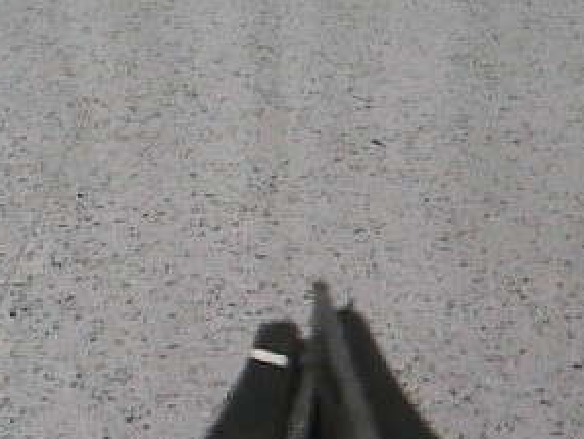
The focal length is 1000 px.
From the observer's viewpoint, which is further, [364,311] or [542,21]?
[542,21]

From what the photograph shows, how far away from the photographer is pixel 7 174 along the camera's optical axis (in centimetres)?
39.4

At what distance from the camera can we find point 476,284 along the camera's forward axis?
342 mm

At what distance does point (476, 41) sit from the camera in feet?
1.502

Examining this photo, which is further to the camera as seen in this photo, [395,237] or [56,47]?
[56,47]

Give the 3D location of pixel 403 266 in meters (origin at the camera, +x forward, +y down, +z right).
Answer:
(0.348, 0.016, 0.038)

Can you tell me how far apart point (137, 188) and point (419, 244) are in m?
0.110

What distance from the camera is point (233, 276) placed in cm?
34.8

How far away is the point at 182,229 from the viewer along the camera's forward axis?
14.41 inches

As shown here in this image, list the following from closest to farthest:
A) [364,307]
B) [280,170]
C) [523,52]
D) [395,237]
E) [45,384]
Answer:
[45,384] → [364,307] → [395,237] → [280,170] → [523,52]

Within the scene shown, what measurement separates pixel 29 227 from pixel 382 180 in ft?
0.434

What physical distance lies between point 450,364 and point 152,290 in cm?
10.2

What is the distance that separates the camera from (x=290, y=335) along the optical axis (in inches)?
4.38

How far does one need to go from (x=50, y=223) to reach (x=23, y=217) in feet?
0.036

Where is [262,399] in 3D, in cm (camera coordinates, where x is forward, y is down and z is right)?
(9.5, 1.6, -0.3)

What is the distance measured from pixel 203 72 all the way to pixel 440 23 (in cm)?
11.7

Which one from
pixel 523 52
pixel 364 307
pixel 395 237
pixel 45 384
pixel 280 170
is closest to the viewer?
pixel 45 384

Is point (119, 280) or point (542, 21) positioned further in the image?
point (542, 21)

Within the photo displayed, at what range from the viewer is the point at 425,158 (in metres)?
0.394

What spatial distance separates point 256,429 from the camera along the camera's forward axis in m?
0.090

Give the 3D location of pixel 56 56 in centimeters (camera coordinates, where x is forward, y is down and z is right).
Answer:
(46.0, -7.5, -10.9)

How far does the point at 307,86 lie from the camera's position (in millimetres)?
433

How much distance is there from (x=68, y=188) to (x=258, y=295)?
0.095m
